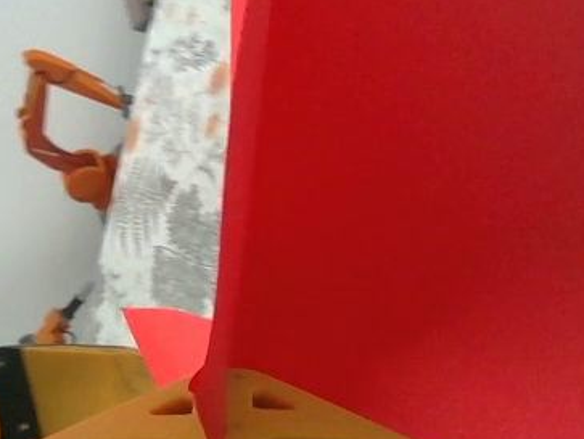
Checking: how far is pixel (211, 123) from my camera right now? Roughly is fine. 50 centimeters
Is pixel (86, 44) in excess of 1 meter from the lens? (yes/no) no
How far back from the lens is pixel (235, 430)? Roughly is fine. 8 centimeters
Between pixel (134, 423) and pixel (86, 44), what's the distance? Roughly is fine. 69 centimeters
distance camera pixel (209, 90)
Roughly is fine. 51 centimeters
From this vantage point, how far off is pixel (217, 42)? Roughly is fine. 51 centimeters
